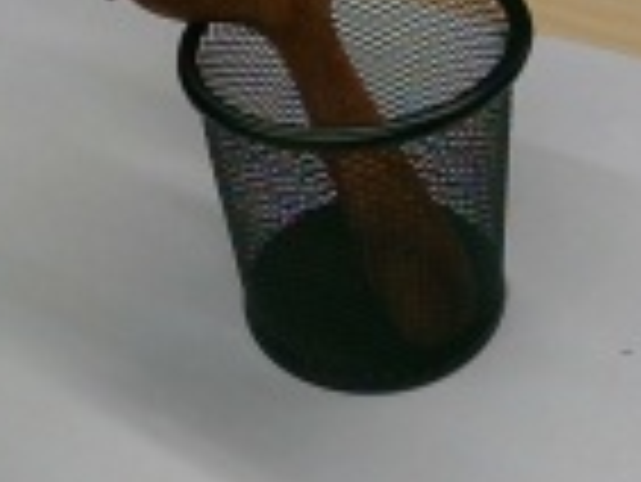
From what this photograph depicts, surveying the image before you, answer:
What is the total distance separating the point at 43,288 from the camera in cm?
33.8

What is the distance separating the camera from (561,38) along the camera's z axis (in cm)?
44.9

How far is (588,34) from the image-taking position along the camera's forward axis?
17.76 inches

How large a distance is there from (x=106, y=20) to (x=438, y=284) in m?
0.260

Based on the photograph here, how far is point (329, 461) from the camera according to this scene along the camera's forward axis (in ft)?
0.908

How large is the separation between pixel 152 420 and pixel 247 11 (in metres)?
0.122

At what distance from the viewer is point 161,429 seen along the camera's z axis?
11.39 inches

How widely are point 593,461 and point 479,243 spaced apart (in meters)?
0.066

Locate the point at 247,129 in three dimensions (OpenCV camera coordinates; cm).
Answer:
(-1.7, -2.6, 23.2)

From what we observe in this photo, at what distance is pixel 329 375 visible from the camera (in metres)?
0.291

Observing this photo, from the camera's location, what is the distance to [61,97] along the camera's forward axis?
42.1cm

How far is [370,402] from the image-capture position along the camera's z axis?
0.952 ft

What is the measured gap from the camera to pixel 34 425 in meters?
0.294

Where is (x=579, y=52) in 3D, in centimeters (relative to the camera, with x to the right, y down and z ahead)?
(10.2, -7.4, 40.6)

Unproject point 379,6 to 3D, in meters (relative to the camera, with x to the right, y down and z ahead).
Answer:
(0.016, -0.067, 0.290)
